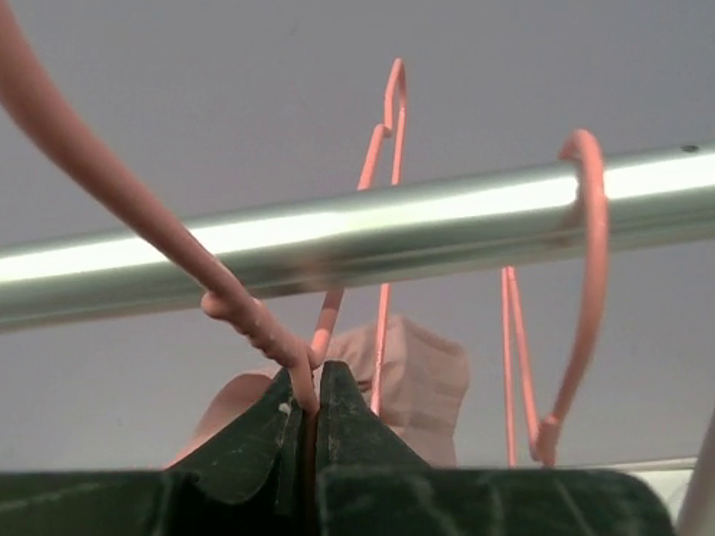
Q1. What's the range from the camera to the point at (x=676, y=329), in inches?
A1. 20.0 inches

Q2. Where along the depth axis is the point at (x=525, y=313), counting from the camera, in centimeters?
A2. 50.2 centimeters

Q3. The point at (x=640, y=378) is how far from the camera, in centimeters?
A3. 54.8 centimeters

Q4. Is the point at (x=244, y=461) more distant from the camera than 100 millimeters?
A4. No

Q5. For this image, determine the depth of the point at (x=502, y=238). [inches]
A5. 4.3 inches

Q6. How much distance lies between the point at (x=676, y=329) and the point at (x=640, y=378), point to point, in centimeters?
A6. 6.6 centimeters

